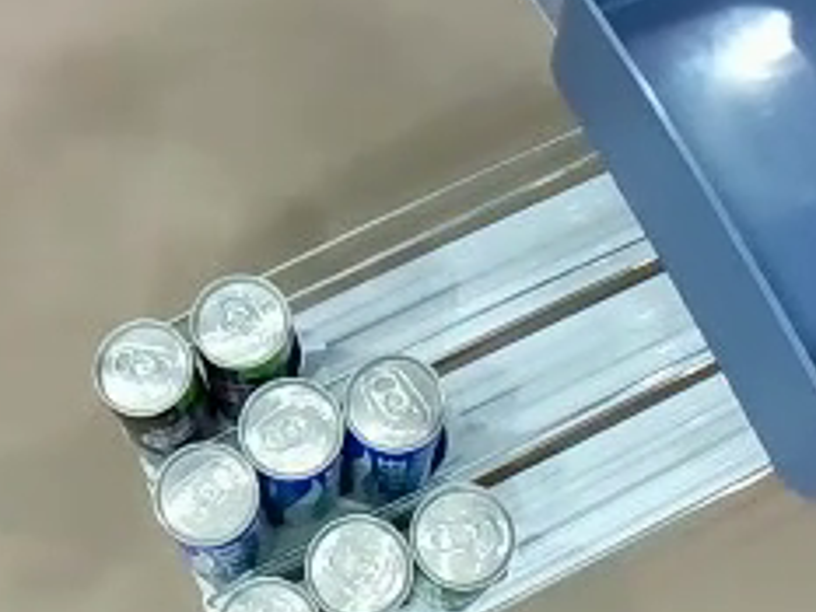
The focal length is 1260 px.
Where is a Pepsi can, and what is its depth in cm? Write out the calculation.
Pixel: (288, 431)
Endpoints: (243, 451), (341, 451)
Span in the image = 341 - 243 = 98 px
Actual span ~ 4.7 cm
Distance = focal length * actual span / span in the image = 1260 * 4.7 / 98 = 60.4 cm
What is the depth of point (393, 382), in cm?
62.3
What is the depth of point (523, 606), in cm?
73.4
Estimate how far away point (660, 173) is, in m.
0.528
